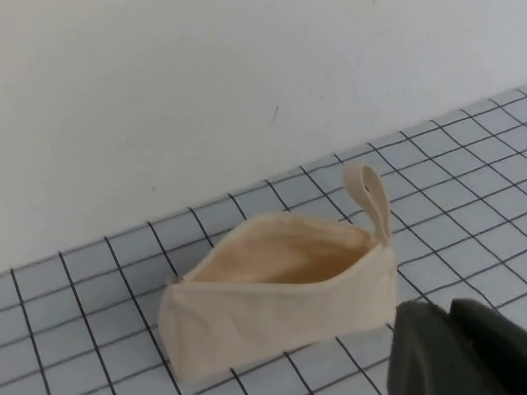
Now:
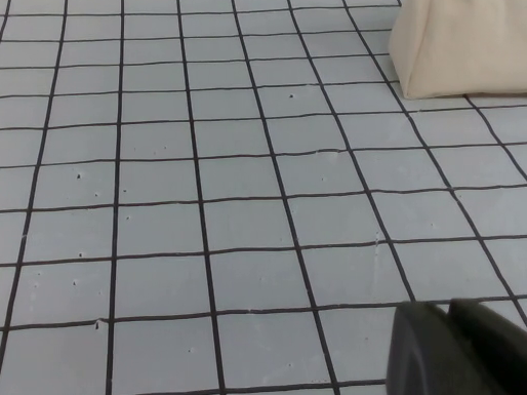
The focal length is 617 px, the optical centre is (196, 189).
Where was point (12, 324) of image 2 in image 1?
out of view
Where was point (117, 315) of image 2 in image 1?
out of view
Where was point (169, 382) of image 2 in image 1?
out of view
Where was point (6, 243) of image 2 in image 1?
out of view
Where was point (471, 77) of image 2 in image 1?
[225, 364]
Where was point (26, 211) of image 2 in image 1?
out of view
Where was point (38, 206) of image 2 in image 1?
out of view
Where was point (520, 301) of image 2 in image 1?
out of view
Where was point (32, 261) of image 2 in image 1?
out of view
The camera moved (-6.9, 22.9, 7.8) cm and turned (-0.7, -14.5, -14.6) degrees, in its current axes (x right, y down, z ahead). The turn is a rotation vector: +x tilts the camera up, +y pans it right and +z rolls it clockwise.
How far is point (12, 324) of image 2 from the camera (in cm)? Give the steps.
In image 1: out of view, so can't triangulate
Estimated depth: about 29.3 cm
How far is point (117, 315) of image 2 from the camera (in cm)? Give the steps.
In image 1: out of view, so can't triangulate
Estimated depth: about 29.7 cm
